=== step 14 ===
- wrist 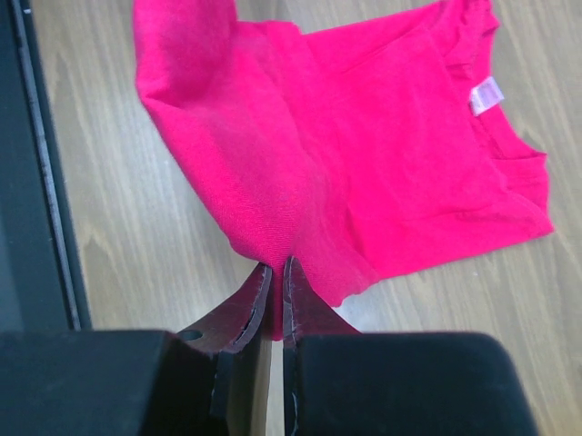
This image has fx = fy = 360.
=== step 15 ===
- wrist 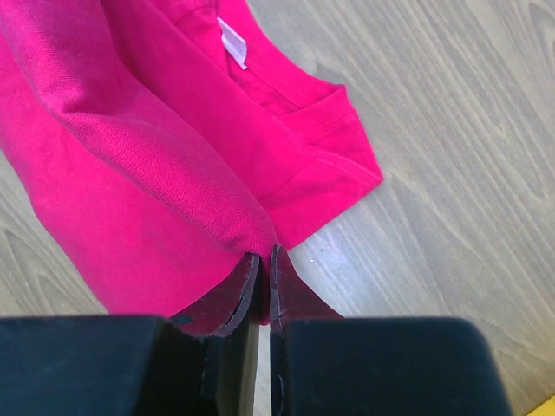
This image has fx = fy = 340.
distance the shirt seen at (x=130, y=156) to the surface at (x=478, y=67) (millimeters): 276
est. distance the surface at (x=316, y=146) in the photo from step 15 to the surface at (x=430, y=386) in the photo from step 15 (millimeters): 243
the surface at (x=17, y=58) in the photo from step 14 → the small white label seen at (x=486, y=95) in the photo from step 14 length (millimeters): 462
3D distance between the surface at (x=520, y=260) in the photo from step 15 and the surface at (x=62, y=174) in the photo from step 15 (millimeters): 356
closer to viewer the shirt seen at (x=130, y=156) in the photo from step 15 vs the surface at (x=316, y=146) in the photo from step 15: shirt seen at (x=130, y=156) in the photo from step 15
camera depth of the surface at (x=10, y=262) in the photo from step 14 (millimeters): 339
